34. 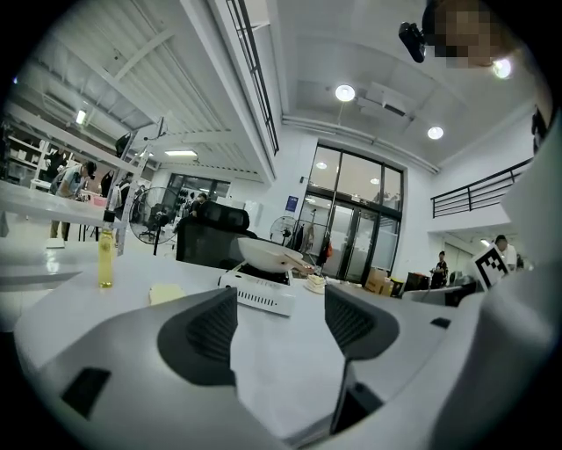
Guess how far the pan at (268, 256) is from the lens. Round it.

The depth is 45 cm.

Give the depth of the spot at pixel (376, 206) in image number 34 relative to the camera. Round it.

Depth: 385 cm.

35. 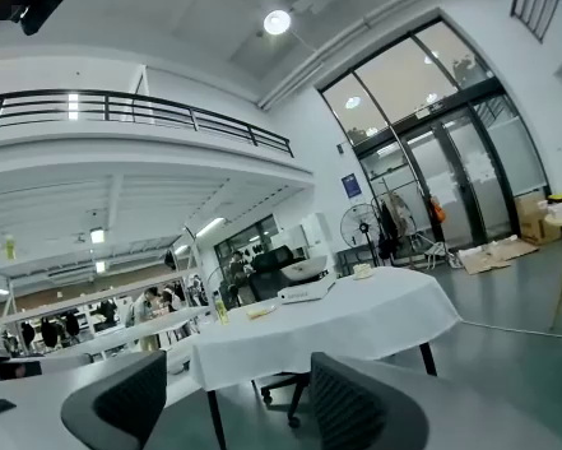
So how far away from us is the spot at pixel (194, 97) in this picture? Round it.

312 cm.

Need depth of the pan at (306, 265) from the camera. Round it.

Around 106 cm.

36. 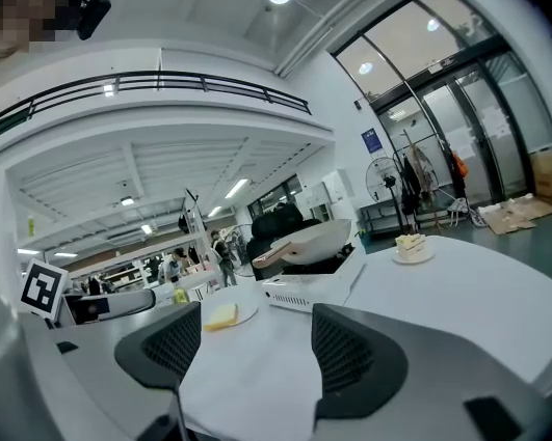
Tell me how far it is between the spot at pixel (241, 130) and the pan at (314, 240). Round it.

It's about 211 cm.

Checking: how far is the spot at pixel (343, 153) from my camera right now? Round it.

About 333 cm from the camera.

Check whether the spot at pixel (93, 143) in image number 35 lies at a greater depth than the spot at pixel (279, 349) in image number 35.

Yes

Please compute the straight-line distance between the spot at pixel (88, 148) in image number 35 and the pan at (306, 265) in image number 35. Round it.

Roughly 213 cm.

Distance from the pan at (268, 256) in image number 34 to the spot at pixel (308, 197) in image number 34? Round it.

392 cm or so.

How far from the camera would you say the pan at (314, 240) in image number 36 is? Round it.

42 cm, roughly.

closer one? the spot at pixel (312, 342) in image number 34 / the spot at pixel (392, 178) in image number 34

I'd say the spot at pixel (312, 342) in image number 34.

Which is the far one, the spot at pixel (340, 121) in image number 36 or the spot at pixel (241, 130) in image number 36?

The spot at pixel (340, 121) in image number 36 is farther.

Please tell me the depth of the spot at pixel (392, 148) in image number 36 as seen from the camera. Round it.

Approximately 262 cm.

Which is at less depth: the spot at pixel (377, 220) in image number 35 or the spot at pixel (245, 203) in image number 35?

the spot at pixel (377, 220) in image number 35

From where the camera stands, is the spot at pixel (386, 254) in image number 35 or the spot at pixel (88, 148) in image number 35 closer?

Looks like the spot at pixel (88, 148) in image number 35.

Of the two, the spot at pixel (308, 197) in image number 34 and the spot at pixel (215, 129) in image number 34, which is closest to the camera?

The spot at pixel (215, 129) in image number 34 is closer.

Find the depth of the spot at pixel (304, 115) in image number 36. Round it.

Roughly 281 cm.

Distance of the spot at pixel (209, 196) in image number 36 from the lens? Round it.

It's 416 cm away.

